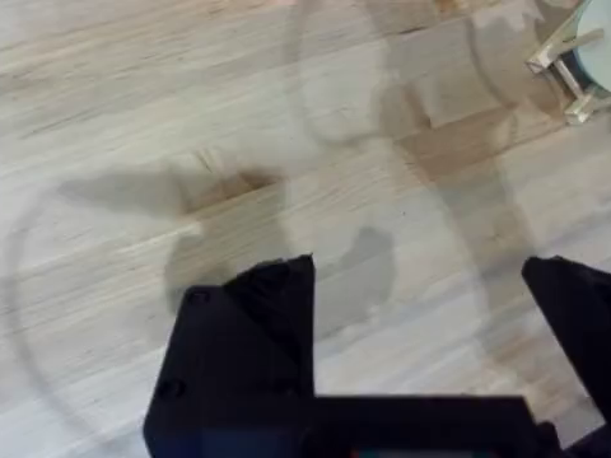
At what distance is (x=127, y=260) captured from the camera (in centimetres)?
36.1

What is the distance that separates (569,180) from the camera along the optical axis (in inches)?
18.67

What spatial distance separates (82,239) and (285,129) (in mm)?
183

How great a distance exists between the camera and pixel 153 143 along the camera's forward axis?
1.201ft

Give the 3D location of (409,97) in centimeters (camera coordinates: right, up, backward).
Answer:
(9.5, 12.1, -42.5)

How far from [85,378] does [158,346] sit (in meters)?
0.06

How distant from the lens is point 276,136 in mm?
392

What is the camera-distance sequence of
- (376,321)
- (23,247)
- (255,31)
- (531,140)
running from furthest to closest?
1. (531,140)
2. (376,321)
3. (255,31)
4. (23,247)

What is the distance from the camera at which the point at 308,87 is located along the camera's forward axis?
399 millimetres

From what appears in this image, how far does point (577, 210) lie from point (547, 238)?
4.7 centimetres

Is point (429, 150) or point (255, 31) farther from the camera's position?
point (429, 150)

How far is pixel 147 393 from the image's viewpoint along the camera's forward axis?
0.36 meters

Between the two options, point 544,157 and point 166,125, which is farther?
point 544,157

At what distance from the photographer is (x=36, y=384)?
1.129 feet

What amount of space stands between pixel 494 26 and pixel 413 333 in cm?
30.7

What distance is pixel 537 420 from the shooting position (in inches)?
18.29

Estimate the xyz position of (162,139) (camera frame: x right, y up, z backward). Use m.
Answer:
(-0.113, 0.071, -0.368)

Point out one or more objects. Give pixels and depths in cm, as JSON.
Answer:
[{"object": "rack", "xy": [567, 70], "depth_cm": 46.1}]
